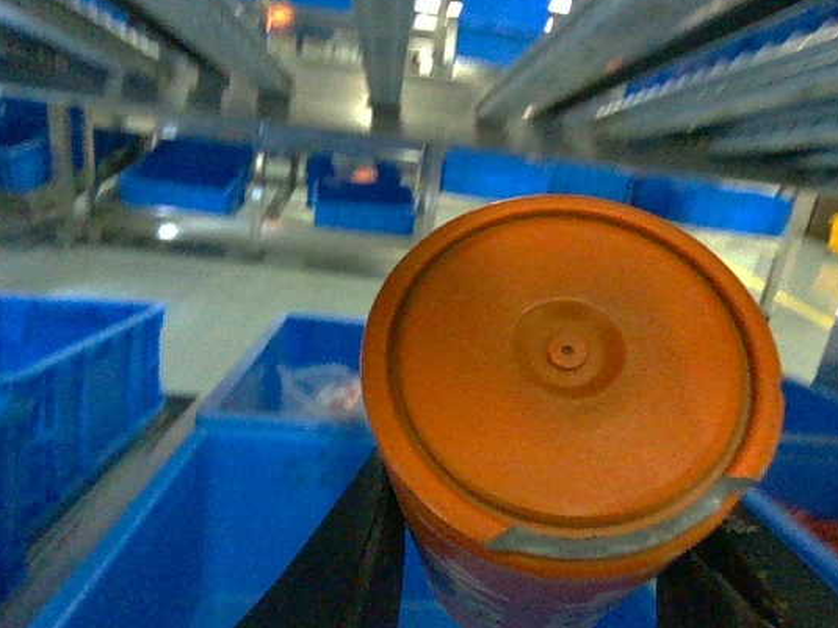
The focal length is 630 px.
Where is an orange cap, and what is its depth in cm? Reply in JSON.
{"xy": [574, 368], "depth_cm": 6.5}
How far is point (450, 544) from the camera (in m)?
0.07
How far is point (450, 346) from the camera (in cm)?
6.7
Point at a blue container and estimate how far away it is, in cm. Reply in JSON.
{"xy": [79, 357], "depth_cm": 69.8}
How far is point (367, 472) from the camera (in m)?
0.08
